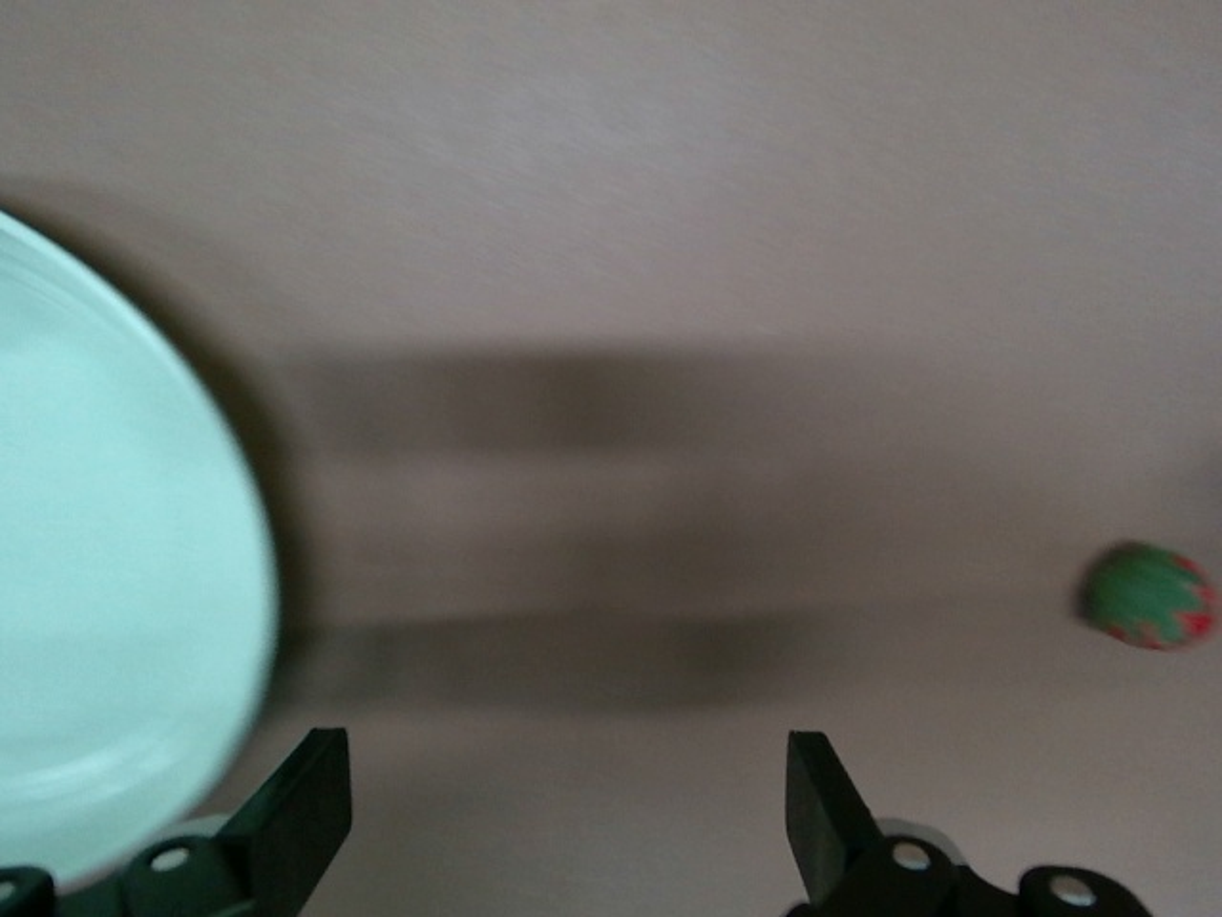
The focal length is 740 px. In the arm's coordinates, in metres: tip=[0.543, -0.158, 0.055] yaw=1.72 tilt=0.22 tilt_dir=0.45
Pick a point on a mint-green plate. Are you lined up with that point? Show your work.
Mint-green plate: pixel (138, 572)
Spot straight below the gripper: (569, 616)
Gap right in the image ≈ -0.119 m
Gap up in the image ≈ 0.023 m
Image right, in the arm's axes = (cos(yaw), sin(yaw)) = (cos(1.72), sin(1.72)) = (-0.149, 0.989)
Image up, in the arm's axes = (-sin(yaw), cos(yaw)) = (-0.989, -0.149)
Move = gap right * image right + gap up * image up = -0.119 * (-0.149, 0.989) + 0.023 * (-0.989, -0.149) = (-0.005, -0.121) m
Goal = tip + move = (0.543, -0.158) + (-0.005, -0.121) = (0.538, -0.279) m
Length of the move = sqrt((-0.005)^2 + (-0.121)^2) = 0.121 m
Lined up (within 0.02 m)? 0.121 >= 0.02, so no
